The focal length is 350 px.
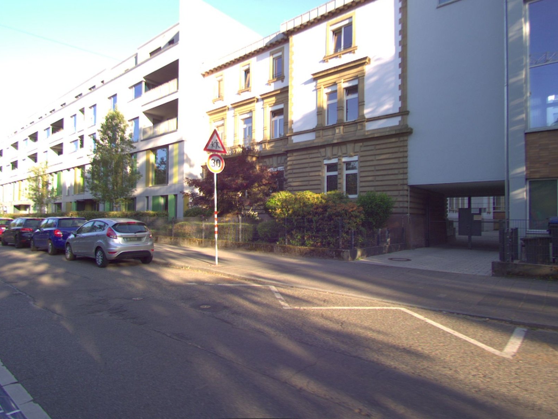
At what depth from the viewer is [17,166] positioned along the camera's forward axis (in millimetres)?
55596

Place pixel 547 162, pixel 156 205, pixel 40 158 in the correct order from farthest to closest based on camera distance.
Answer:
1. pixel 40 158
2. pixel 156 205
3. pixel 547 162

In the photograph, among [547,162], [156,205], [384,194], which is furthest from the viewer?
[156,205]

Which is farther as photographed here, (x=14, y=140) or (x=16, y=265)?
(x=14, y=140)

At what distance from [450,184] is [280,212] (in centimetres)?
789

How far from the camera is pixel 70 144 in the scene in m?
38.4

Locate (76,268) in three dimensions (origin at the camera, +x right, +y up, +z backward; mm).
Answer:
(-5939, -1678, -9936)

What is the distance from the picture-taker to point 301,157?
19.6 m

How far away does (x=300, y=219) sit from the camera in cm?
1312

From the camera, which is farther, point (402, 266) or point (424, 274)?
point (402, 266)

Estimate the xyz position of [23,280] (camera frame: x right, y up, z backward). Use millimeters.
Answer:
(-5849, -1585, -7676)

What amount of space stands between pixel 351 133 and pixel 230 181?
22.5 feet

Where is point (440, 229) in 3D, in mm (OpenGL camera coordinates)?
(8918, -1095, -19744)

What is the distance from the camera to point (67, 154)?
38.6 meters

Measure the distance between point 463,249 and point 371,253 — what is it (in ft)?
20.0

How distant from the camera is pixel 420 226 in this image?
17.0 meters

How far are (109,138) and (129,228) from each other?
1811cm

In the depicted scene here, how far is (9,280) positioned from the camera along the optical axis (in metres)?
7.64

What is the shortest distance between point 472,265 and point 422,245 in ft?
21.1

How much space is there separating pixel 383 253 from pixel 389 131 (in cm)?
584

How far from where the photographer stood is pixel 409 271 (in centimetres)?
986

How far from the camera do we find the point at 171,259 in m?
12.0

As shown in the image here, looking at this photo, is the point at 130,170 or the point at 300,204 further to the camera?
the point at 130,170
